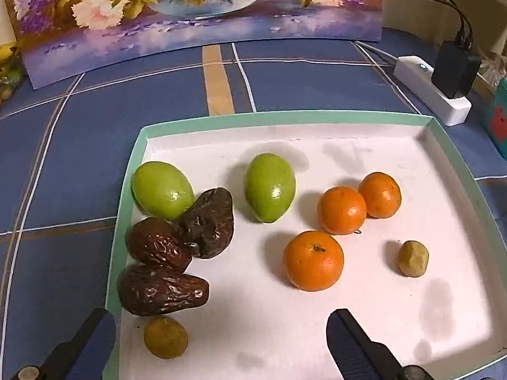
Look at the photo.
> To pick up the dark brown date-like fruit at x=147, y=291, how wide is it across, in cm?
approx. 2.8 cm
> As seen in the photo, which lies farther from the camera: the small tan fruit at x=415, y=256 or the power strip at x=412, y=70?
the power strip
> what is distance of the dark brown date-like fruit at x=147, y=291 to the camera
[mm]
approx. 171 mm
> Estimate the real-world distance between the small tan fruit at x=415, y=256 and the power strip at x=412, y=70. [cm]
approx. 27.6 cm
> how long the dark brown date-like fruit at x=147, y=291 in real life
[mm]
approx. 56 mm
